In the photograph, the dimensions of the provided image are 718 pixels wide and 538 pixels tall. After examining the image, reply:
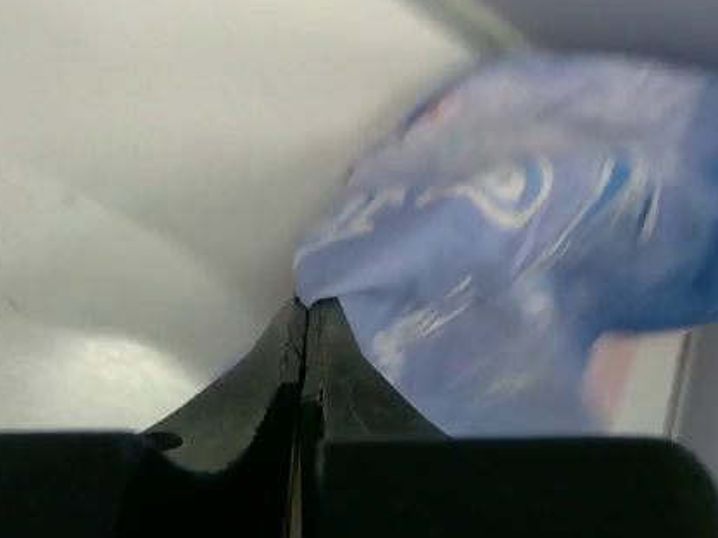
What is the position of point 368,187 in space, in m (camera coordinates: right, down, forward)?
(0.005, -0.044, 0.364)

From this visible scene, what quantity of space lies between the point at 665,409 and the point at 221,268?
1.246 feet

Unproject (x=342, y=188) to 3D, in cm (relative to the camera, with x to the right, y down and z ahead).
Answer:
(-0.9, -4.4, 36.9)

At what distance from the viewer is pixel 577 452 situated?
0.034 m

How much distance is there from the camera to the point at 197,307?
325 millimetres

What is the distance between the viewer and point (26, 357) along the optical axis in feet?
0.932

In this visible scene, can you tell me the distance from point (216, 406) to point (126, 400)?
241mm

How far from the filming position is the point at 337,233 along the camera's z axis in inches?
13.75

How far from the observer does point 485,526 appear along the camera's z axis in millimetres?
32

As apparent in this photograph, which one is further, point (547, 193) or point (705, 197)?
point (705, 197)

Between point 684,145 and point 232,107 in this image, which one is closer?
point 232,107

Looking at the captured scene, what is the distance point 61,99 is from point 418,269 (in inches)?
7.34

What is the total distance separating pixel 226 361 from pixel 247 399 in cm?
25.1

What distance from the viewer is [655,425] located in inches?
20.76

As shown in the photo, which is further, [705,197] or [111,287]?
[705,197]

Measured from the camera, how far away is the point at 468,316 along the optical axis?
367 millimetres

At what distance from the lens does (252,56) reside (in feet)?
1.138
